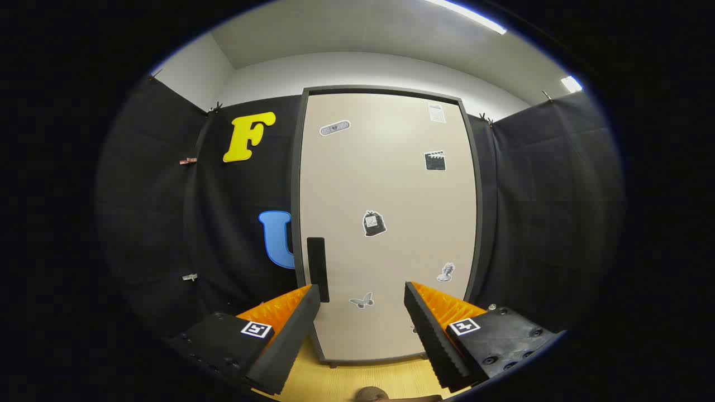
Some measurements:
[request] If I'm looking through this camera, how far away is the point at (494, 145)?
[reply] 28.1in
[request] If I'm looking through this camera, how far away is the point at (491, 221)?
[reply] 27.9in
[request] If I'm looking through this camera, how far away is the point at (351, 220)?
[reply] 12.7in
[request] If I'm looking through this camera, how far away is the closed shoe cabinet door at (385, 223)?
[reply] 12.8in
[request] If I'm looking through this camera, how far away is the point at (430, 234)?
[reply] 12.9in
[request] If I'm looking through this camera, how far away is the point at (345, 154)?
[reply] 12.8in
